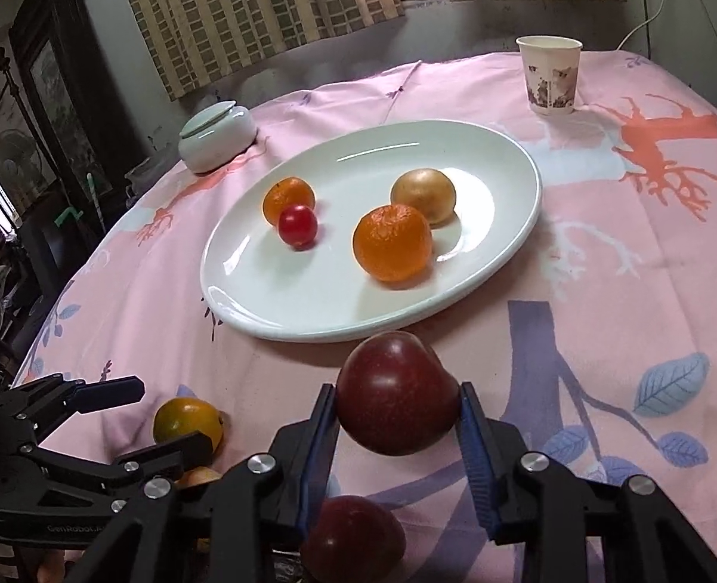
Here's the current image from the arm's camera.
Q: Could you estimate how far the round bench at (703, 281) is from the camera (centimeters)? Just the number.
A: 13.7
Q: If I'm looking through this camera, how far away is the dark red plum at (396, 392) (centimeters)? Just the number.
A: 9.9
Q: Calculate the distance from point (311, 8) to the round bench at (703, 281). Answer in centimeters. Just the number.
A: 103.7
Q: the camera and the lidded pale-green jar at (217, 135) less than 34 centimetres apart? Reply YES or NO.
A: NO
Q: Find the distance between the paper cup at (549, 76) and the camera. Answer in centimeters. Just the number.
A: 29.1
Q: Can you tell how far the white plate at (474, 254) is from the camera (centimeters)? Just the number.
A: 21.4
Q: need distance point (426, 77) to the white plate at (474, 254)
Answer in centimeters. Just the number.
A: 43.4
